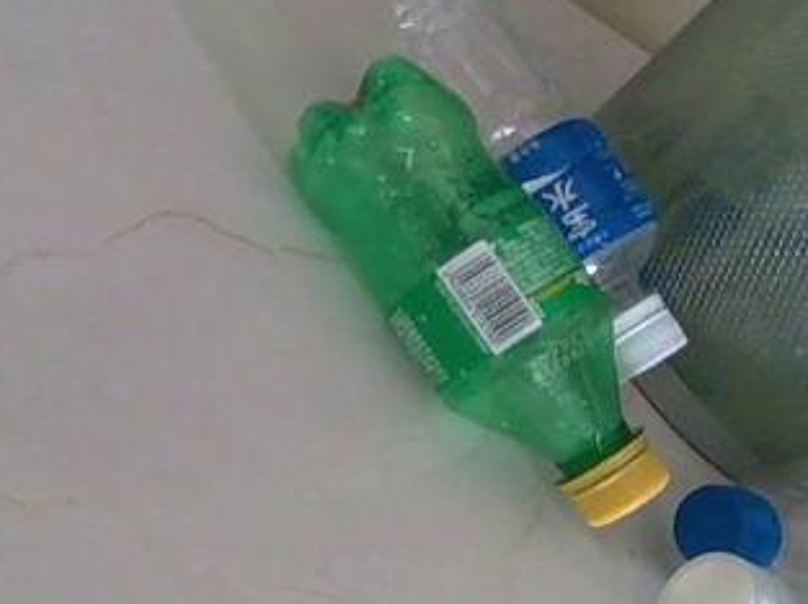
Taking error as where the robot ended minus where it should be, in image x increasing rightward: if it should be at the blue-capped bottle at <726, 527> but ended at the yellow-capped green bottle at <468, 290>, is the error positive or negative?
negative

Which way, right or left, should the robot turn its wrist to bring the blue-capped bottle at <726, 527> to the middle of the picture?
right

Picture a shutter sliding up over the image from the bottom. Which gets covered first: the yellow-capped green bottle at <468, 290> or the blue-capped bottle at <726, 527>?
the blue-capped bottle

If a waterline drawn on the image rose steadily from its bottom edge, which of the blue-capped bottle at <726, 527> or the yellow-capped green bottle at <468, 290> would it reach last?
the yellow-capped green bottle

